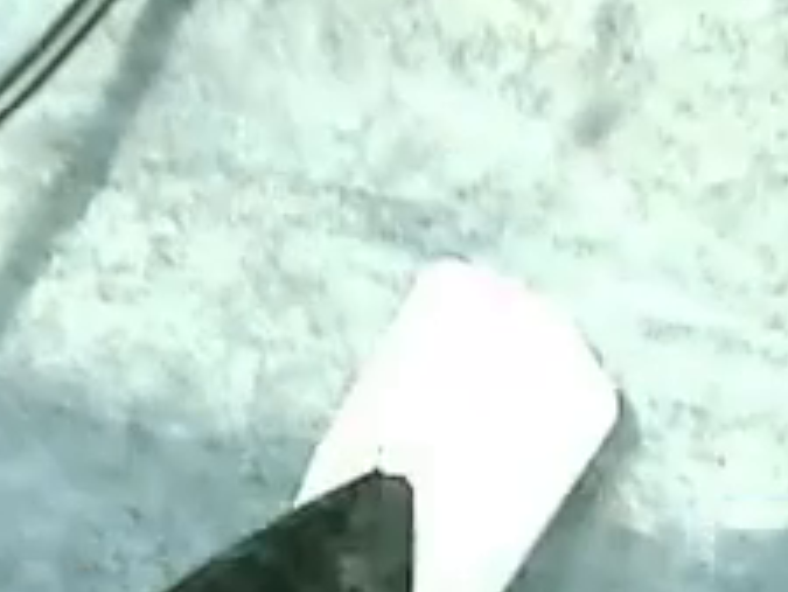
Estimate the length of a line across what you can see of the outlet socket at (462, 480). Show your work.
Actual size: about 3.3 cm
Edge pixels: (344, 401), (542, 533)
Apparent size = sqrt((542 - 344)^2 + (533 - 401)^2) = 238 px
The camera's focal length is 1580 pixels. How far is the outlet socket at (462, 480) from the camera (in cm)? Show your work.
Distance = focal length * actual size / apparent size = 1580 * 3.3 / 238 = 21.9 cm
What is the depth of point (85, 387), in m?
0.216
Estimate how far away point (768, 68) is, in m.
0.201
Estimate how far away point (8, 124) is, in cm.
20.7
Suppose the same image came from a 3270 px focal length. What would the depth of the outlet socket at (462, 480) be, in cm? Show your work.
Distance = focal length * actual size / apparent size = 3270 * 3.3 / 238 = 45.3 cm
